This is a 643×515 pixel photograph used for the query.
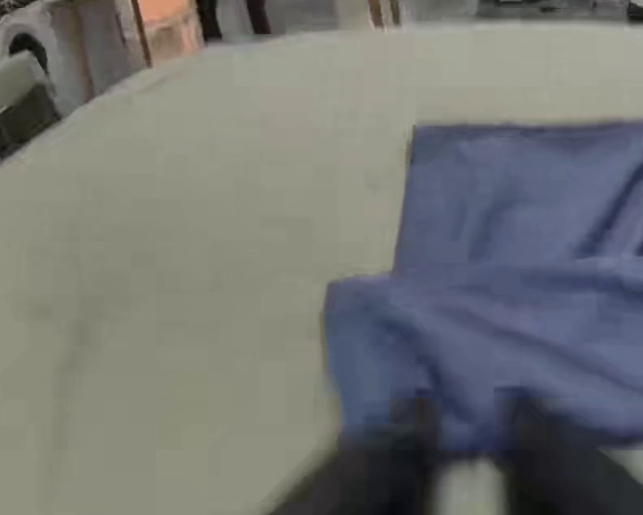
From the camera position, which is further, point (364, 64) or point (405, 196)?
point (364, 64)

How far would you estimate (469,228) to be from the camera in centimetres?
32.5

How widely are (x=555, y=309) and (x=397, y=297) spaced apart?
96 millimetres

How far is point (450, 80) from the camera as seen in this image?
1.990 ft

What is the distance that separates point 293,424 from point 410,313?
3.61 inches

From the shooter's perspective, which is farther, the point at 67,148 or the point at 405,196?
the point at 67,148

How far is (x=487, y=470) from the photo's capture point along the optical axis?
0.636ft

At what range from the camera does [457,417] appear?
0.20m

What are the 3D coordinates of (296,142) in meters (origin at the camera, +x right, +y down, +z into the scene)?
(-0.032, -0.132, 0.532)

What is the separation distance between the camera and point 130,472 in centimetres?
24.1

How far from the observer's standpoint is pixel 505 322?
9.59 inches

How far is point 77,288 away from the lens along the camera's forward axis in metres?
0.39

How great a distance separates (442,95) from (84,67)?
233.4cm

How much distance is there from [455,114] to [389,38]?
18.24 inches

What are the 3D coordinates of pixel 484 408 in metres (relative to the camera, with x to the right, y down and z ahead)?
(0.071, 0.072, 0.200)

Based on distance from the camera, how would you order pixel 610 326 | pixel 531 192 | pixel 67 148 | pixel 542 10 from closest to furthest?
pixel 610 326 → pixel 531 192 → pixel 67 148 → pixel 542 10

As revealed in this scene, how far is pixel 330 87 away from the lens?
674 mm

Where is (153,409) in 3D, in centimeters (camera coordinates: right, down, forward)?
(-10.7, 9.4, 27.4)

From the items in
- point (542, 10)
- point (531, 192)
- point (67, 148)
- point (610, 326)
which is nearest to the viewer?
point (610, 326)

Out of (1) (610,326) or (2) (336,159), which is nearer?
(1) (610,326)

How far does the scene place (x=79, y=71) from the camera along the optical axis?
2.21 metres

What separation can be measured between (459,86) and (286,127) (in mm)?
243

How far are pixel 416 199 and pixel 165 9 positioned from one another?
25.511 feet
